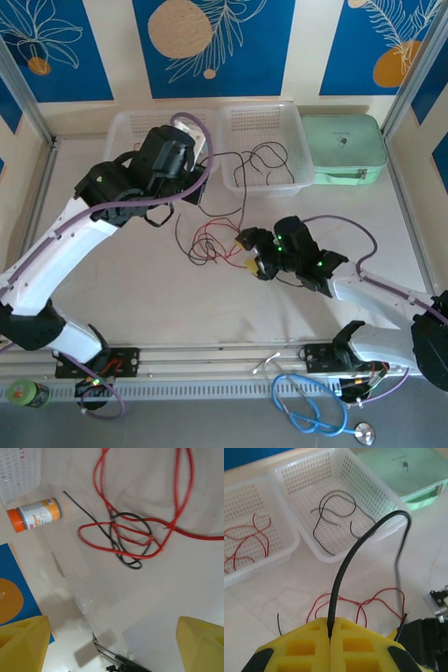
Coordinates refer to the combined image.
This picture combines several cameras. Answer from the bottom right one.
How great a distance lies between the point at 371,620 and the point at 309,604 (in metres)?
0.154

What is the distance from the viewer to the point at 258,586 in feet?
1.535

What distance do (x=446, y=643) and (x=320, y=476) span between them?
1.856 ft

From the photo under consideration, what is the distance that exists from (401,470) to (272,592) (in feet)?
1.661

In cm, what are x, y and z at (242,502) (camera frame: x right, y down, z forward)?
(-27.1, -16.5, 51.4)

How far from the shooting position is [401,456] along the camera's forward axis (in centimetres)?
57.1

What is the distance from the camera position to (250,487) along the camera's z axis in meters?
0.495

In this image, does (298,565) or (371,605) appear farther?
(298,565)

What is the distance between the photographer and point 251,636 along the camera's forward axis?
0.416 m

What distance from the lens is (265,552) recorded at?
19.25 inches

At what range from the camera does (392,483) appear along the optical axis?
0.524m

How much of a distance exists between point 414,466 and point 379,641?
62.1 cm

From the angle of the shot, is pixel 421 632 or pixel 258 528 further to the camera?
pixel 258 528

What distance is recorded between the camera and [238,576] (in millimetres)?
410

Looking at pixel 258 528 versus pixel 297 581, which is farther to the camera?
pixel 258 528

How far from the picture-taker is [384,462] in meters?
0.557

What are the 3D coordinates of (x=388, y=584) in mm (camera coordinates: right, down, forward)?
(135, 64, 484)
